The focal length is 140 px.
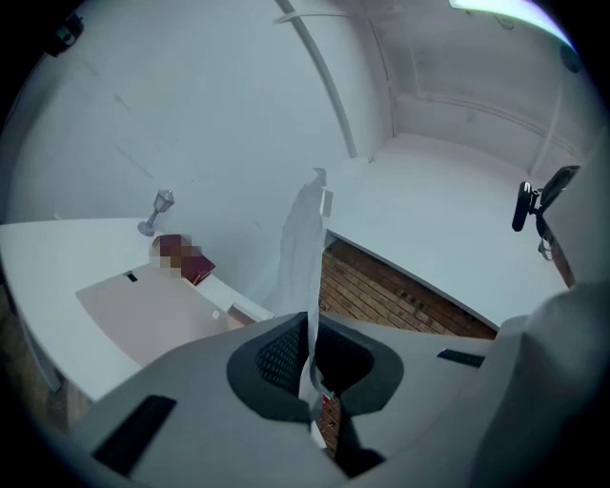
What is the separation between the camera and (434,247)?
72.6cm

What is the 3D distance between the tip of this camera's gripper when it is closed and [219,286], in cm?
57.5

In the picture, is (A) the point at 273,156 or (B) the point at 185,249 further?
(A) the point at 273,156

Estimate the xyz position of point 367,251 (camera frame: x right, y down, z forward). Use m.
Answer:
(0.434, 0.056, 0.967)

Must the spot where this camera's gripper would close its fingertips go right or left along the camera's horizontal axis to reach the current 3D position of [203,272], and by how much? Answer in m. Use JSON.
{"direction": "left", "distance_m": 0.374}

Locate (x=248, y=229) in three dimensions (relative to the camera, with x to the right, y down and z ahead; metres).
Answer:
(-0.362, -0.089, 0.867)

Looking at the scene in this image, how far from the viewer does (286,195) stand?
946 mm

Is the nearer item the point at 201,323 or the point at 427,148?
the point at 201,323

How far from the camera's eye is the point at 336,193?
1.211 m

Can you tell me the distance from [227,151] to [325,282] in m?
1.066

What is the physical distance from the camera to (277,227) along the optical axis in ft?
3.331

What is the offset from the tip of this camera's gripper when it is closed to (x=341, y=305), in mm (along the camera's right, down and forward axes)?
(245, 387, 845)

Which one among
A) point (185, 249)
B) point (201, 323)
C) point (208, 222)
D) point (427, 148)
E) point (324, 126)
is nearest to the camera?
point (201, 323)

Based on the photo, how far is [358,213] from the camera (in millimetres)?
1098

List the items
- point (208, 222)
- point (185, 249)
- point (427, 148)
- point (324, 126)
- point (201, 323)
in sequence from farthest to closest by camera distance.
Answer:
point (427, 148), point (324, 126), point (208, 222), point (185, 249), point (201, 323)

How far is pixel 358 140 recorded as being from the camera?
1068 millimetres

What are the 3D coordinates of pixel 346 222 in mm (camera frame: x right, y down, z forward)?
(323, -165, 1113)

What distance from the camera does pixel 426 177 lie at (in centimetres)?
94.4

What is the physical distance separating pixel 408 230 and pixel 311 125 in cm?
96.3

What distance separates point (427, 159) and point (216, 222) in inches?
71.05

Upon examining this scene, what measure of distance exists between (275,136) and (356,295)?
1140 millimetres

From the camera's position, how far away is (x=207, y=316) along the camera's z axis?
34.4 cm

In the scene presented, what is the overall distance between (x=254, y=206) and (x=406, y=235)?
1000 millimetres

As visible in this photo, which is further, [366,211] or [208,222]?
[366,211]

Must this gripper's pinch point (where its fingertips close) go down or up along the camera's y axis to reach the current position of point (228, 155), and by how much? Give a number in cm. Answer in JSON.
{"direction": "up", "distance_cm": 49.4}

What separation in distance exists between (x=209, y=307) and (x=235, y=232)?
52.8cm

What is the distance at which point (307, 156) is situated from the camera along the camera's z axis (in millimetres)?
904
